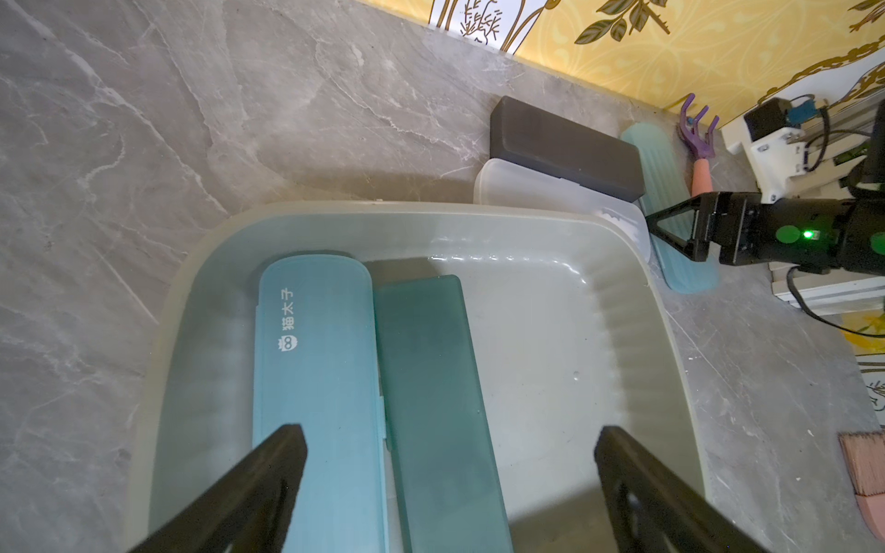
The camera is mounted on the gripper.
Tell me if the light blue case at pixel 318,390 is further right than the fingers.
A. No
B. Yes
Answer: A. No
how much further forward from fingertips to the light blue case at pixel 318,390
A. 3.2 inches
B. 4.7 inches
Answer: A. 3.2 inches
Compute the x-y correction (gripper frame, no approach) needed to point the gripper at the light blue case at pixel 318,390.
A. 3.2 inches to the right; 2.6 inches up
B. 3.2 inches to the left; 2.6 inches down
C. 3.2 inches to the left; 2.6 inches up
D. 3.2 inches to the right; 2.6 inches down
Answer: B. 3.2 inches to the left; 2.6 inches down
